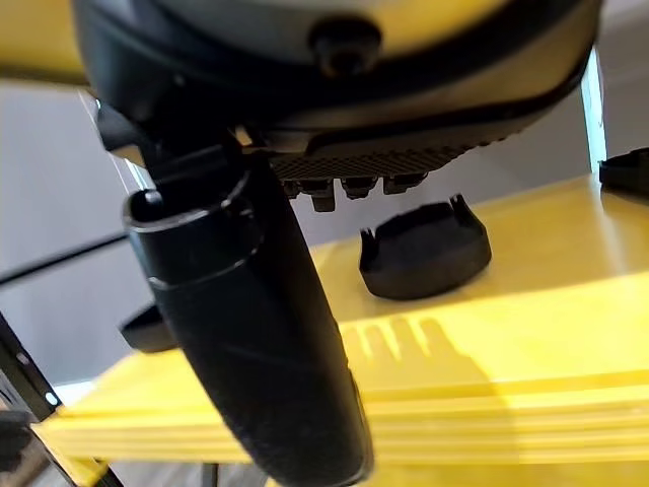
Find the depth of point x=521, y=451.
0.152 meters
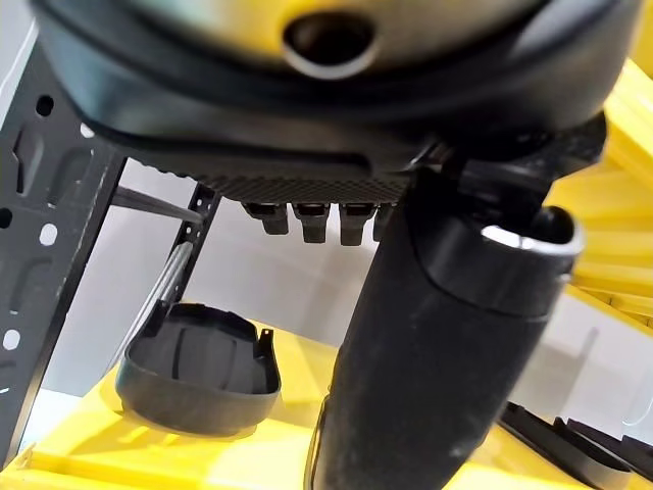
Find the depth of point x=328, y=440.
0.080 meters
